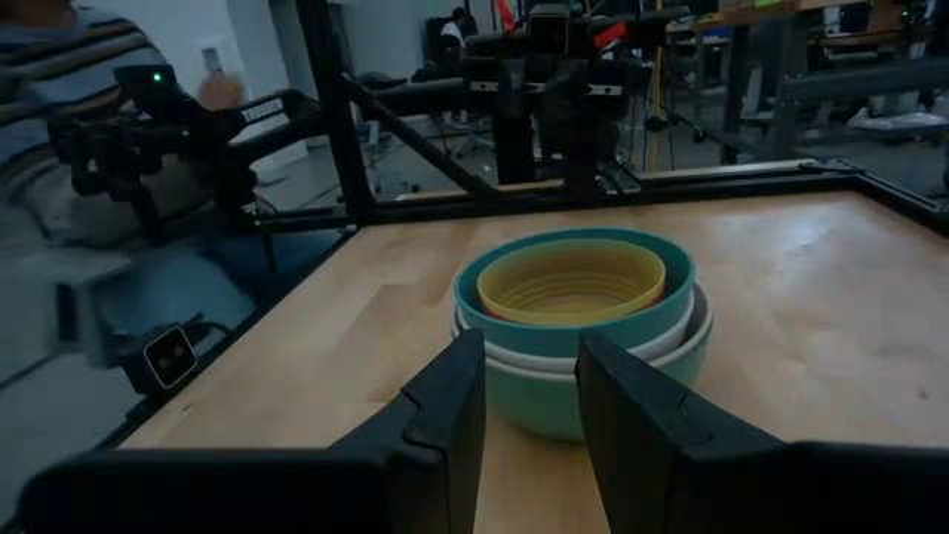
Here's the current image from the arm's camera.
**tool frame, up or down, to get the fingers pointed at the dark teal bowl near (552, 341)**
down

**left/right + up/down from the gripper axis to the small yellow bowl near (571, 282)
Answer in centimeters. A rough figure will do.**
right 6 cm, down 8 cm

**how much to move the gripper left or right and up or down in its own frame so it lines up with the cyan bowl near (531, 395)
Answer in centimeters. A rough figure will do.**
right 2 cm, down 10 cm

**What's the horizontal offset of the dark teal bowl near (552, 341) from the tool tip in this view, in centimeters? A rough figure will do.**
right 3 cm

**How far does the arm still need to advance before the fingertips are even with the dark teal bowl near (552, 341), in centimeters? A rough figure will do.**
13 cm

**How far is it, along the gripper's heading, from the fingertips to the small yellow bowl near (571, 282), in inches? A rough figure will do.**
9 in

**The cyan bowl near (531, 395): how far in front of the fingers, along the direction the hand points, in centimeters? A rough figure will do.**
13 cm

